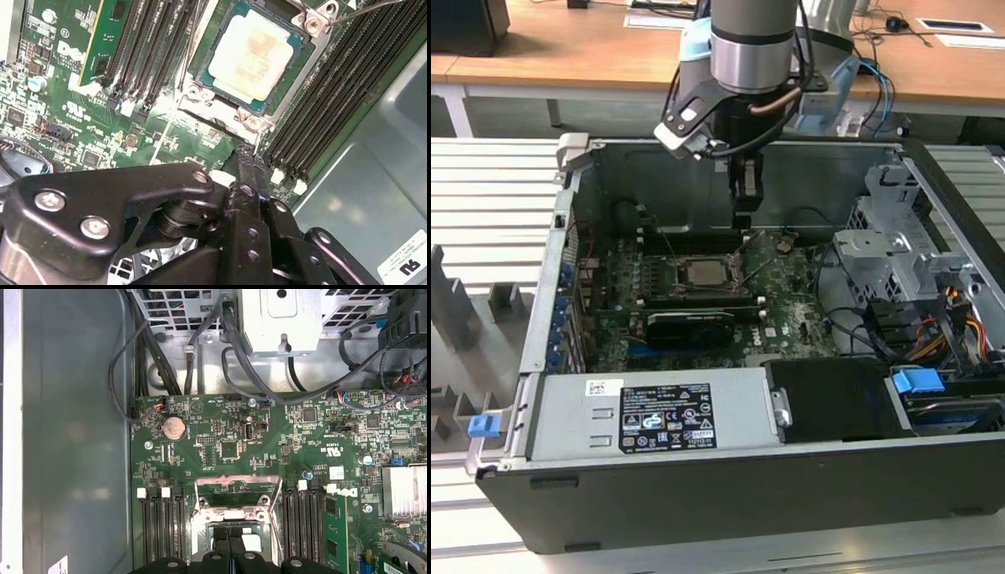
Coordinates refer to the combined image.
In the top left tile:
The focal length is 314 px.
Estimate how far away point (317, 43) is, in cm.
19.3
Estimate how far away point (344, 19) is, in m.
0.184
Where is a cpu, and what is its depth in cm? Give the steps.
Position in the image: (251, 53)
Edge pixels: (230, 94), (270, 21)
Span in the image = √((270 - 230)² + (94 - 21)²) = 83 px
Real span ≈ 4.9 cm
Depth = focal length · real span / span in the image = 314 · 4.9 / 83 = 18.5 cm
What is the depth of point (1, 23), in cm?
18.4
